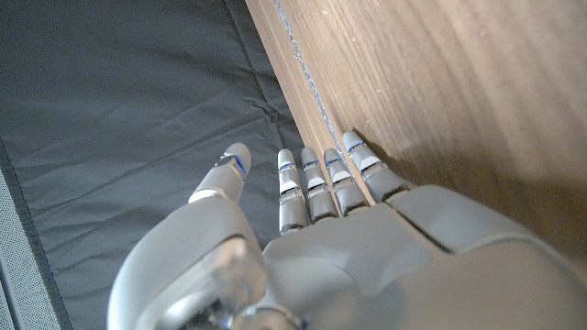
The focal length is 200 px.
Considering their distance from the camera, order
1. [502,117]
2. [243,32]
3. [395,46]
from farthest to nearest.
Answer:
1. [243,32]
2. [395,46]
3. [502,117]

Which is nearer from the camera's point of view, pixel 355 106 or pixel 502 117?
pixel 502 117

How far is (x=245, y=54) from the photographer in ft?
1.574

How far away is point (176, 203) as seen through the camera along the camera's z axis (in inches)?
20.06

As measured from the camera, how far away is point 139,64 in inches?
19.23

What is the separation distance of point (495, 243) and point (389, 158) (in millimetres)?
87

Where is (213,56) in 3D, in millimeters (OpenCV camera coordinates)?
(-178, -248, 482)

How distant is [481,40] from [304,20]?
15.1cm

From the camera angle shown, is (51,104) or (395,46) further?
(51,104)

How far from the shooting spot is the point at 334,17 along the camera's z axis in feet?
0.421

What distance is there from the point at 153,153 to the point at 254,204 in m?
0.273

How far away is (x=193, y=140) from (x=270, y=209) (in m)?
0.240

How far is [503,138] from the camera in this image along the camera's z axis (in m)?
0.063

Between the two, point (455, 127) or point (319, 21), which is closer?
point (455, 127)

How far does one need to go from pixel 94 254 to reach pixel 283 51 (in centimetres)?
65.6

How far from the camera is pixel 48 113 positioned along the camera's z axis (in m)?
0.505

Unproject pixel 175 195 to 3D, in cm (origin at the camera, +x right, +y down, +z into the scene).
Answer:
(-28.1, 5.8, 50.7)

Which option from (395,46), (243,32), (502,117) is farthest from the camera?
(243,32)

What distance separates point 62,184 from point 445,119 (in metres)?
0.772

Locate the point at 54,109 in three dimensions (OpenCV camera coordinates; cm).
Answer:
(-57.8, -13.8, 50.4)

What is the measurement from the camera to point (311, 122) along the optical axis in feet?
0.999

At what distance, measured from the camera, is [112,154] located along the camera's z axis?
506mm

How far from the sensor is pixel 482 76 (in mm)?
61
